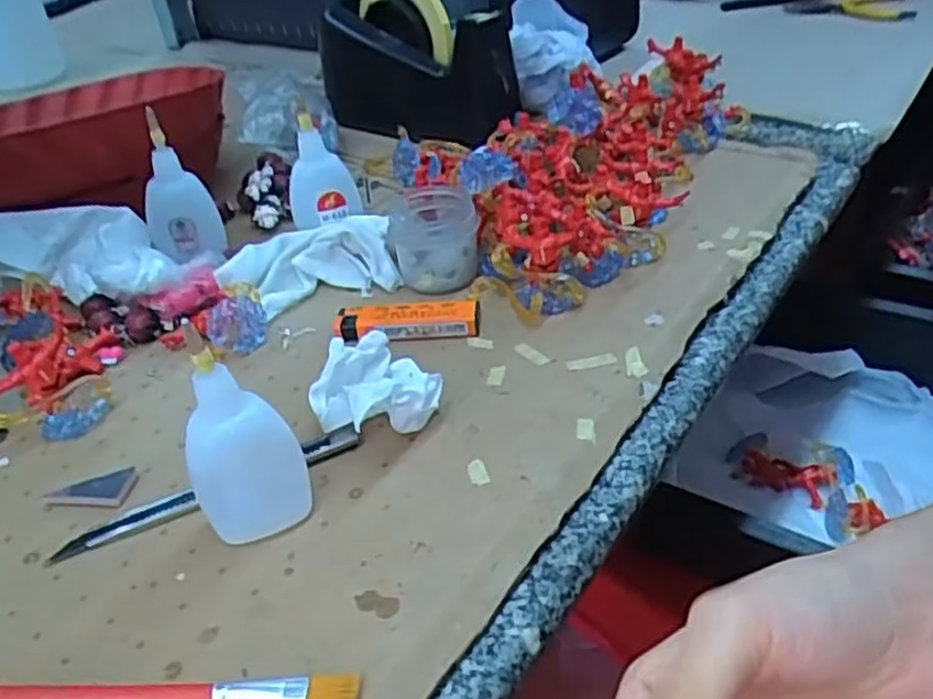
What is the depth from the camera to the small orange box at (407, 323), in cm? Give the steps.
Edge pixels: (333, 325), (479, 318)
Real size across the view ≈ 8.1 cm
Size in pixels = √((479 − 333)² + (325 − 318)²) = 146 px
Focal length ≈ 800 px
Depth = focal length × real size ÷ size in pixels = 800 × 8.1 ÷ 146 = 44.4 cm
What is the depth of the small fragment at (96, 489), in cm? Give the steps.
Edge pixels: (45, 503), (137, 476)
Real size across the view ≈ 4.5 cm
Size in pixels = √((137 − 45)² + (503 − 476)²) = 96 px
Depth = focal length × real size ÷ size in pixels = 800 × 4.5 ÷ 96 = 37.5 cm
